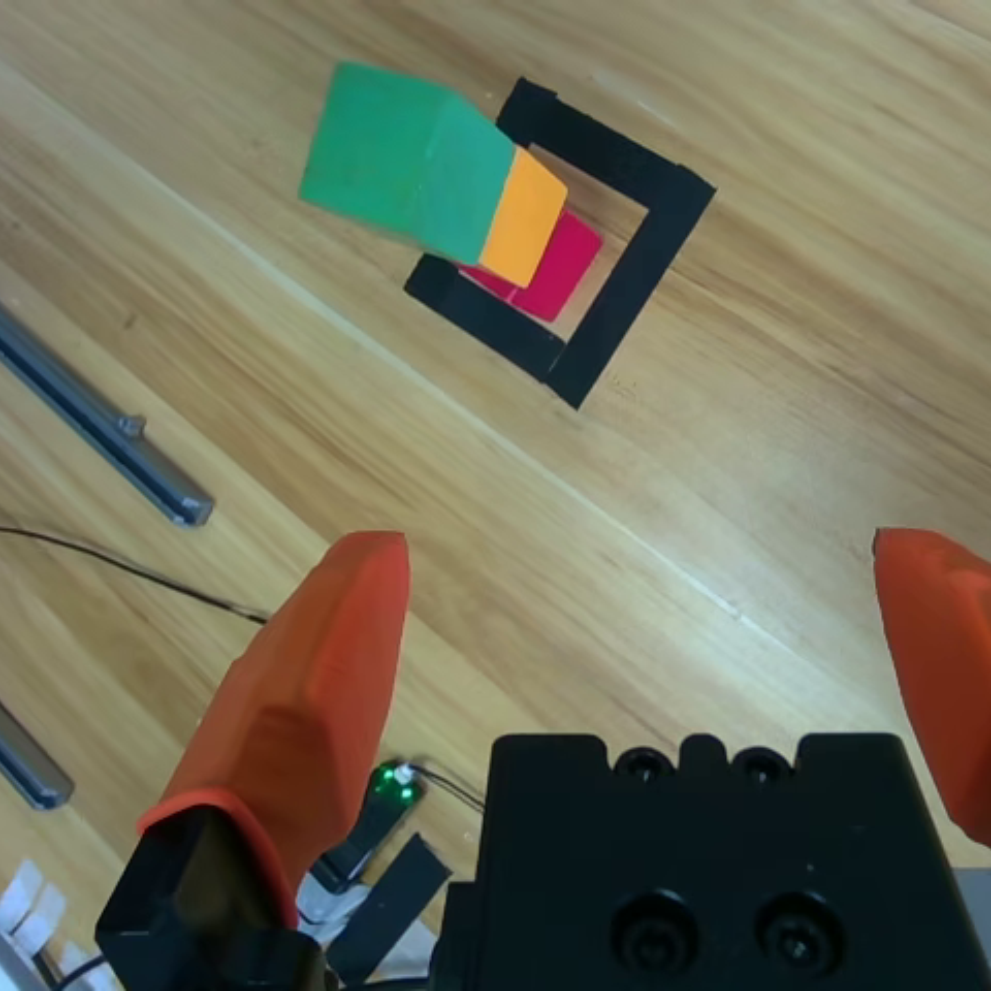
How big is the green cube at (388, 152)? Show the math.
Physical span: about 5.6 cm
Edges: (318, 128), (503, 192)
Span in pixels = sqrt((503 - 318)^2 + (192 - 128)^2) = 196 px
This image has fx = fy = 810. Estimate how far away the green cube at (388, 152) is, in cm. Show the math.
Distance = focal length * physical span / span in pixels = 810 * 5.6 / 196 = 23.1 cm
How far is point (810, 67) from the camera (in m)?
0.300
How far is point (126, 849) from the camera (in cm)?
42.9
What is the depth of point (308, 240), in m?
0.380
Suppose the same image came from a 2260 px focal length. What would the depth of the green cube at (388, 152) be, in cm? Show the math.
Distance = focal length * physical span / span in pixels = 2260 * 5.6 / 196 = 64.6 cm
